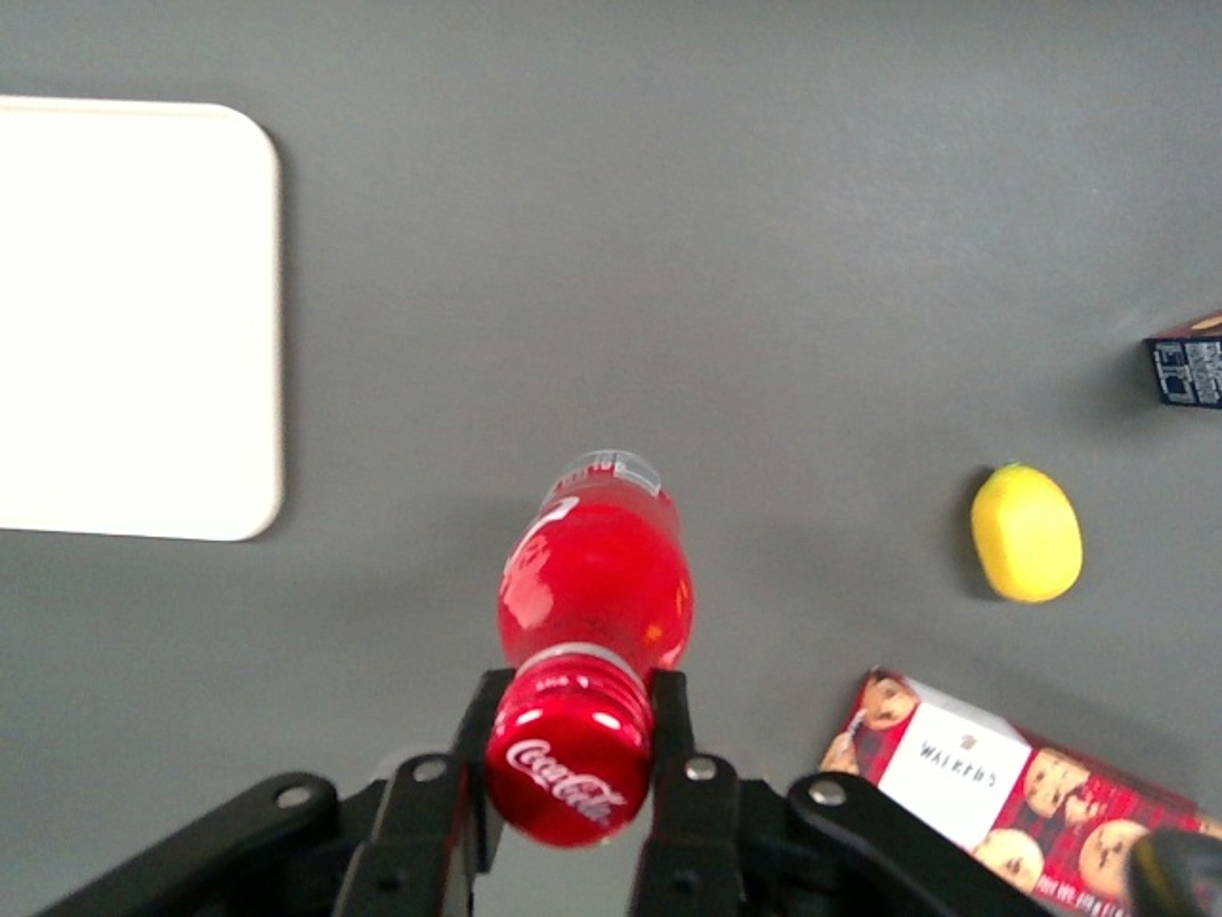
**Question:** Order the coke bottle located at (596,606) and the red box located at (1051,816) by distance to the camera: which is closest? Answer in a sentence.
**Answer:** The coke bottle is the nearer one.

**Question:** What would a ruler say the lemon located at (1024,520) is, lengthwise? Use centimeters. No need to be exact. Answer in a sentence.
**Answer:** It measures roughly 8 cm.

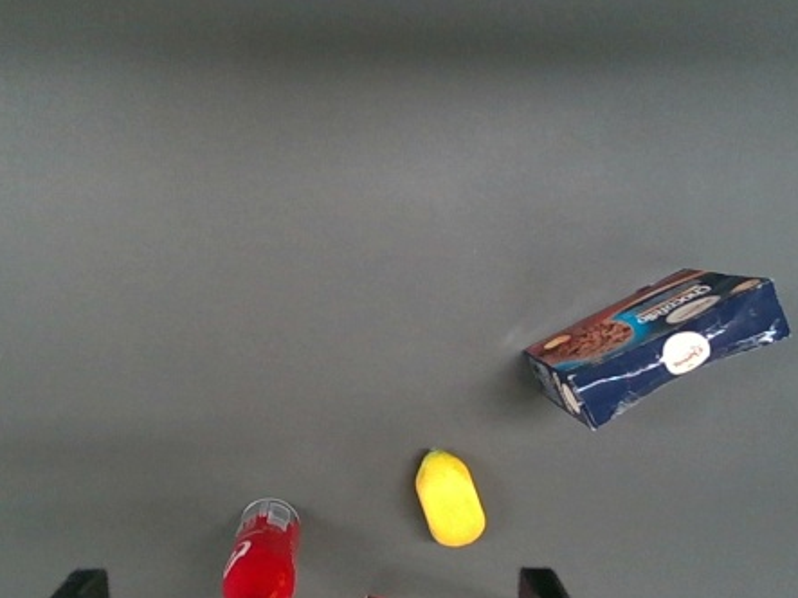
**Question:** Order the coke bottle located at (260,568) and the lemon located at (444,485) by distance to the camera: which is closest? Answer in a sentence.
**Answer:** The coke bottle is the nearer one.

